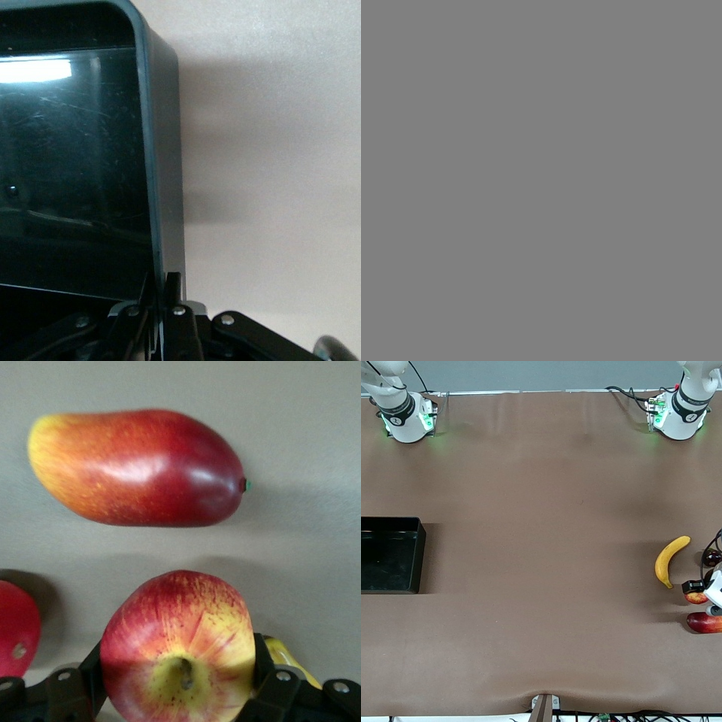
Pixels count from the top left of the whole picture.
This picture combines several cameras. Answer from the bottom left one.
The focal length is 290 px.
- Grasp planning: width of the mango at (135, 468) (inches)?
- roughly 2.3 in
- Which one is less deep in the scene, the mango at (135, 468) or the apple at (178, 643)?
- the apple
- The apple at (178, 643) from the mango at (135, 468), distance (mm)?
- roughly 83 mm
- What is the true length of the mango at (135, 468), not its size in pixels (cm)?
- roughly 11.3 cm
